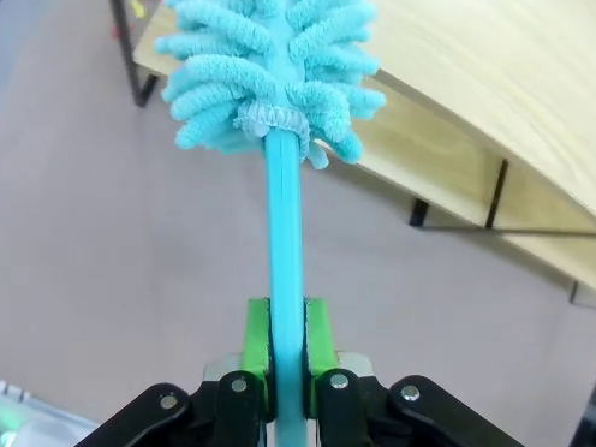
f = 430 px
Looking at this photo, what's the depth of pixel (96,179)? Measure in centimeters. It's about 48.9 centimeters away.
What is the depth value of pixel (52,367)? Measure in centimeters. 47.1 centimeters from the camera.
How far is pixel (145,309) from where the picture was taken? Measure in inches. About 20.1 inches from the camera.
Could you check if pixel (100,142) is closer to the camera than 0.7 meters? yes
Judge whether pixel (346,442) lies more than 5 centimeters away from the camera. yes
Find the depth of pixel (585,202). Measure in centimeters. Somewhere near 27.4 centimeters.
